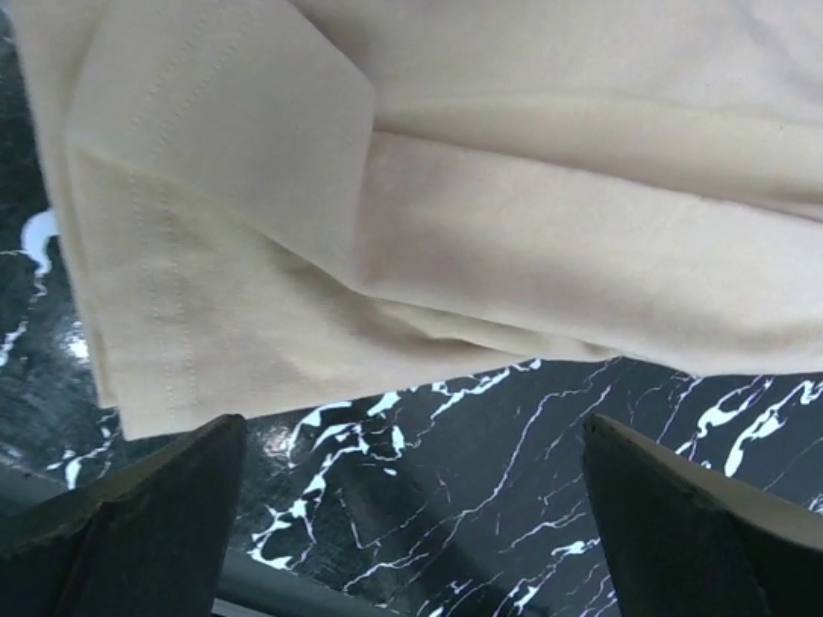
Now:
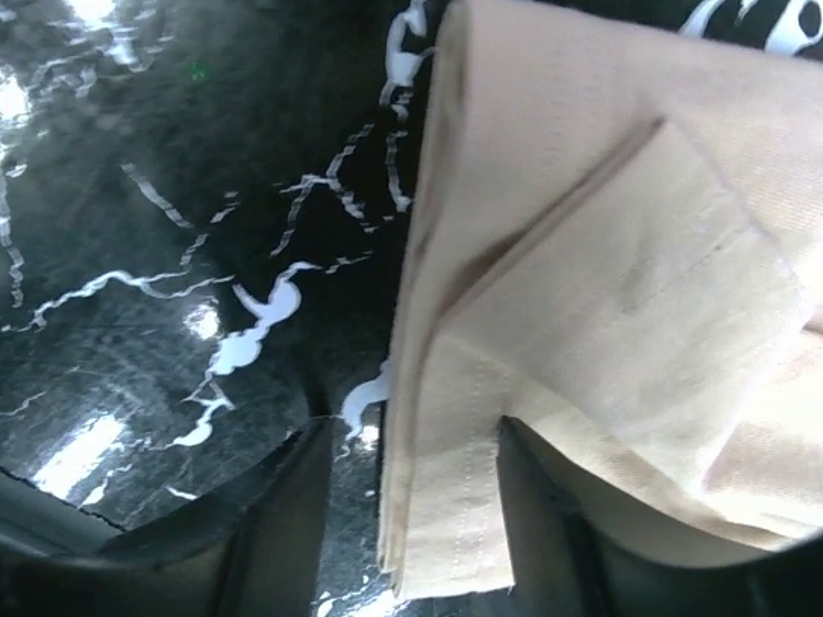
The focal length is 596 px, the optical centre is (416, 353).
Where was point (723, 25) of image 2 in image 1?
out of view
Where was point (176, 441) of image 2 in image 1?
out of view
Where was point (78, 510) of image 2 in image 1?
out of view
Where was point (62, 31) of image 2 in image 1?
out of view
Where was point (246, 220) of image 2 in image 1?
out of view
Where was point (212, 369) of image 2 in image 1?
out of view
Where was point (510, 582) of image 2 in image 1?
[238, 413]
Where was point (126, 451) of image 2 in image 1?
out of view
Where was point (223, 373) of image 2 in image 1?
out of view
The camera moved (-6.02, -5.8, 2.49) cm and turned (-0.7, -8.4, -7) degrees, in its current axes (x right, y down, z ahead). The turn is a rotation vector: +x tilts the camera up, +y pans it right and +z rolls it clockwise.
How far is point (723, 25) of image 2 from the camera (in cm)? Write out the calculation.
In image 1: out of view, so can't triangulate
Estimated depth ≈ 11.6 cm
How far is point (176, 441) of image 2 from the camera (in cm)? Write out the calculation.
In image 1: out of view, so can't triangulate
Estimated depth ≈ 14.7 cm
